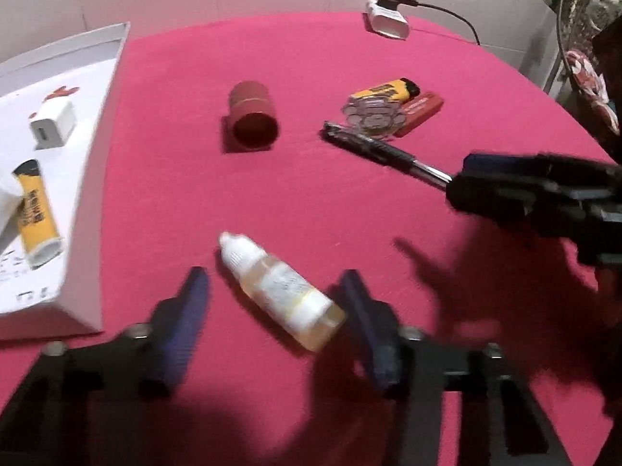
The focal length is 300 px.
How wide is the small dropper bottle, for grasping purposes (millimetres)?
20 millimeters
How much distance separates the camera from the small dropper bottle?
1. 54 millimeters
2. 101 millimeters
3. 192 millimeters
2
